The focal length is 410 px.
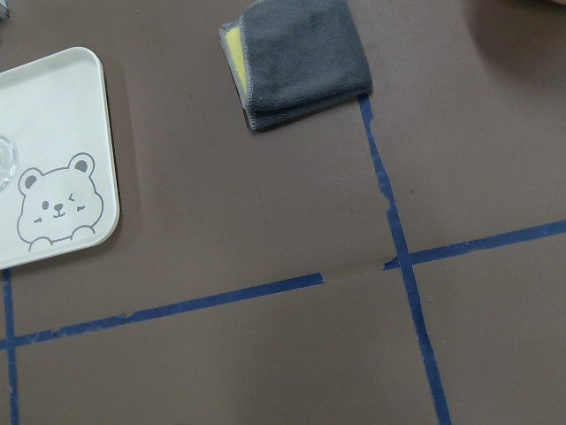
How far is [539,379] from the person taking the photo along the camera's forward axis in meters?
0.314

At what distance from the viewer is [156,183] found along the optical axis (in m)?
0.411

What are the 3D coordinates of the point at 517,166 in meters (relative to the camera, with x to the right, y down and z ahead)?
(0.197, -0.037, 0.345)

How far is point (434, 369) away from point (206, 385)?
0.196 m

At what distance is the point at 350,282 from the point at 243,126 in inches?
7.14

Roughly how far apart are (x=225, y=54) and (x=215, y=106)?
0.057 metres

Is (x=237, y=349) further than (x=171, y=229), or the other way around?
(x=171, y=229)

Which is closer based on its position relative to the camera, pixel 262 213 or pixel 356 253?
pixel 356 253

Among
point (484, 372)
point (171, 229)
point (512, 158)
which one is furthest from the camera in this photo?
point (171, 229)

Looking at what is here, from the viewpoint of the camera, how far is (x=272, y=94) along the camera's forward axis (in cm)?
38.2

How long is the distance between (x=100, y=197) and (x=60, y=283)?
9.6cm

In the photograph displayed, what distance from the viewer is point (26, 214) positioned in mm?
434

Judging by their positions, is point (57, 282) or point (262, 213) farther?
point (57, 282)

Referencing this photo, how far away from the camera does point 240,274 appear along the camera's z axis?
377 mm

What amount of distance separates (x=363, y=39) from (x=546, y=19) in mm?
160

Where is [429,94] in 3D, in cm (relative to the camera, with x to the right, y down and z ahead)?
(13.2, -10.6, 37.1)

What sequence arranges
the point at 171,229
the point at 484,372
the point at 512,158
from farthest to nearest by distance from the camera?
the point at 171,229 → the point at 512,158 → the point at 484,372

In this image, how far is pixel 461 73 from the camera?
36.9 cm

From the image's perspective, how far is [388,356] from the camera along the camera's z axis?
339 mm

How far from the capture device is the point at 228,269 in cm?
38.0

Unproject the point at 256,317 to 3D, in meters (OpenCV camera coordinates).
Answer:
(-0.025, 0.095, 0.367)

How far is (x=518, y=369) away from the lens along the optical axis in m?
0.318
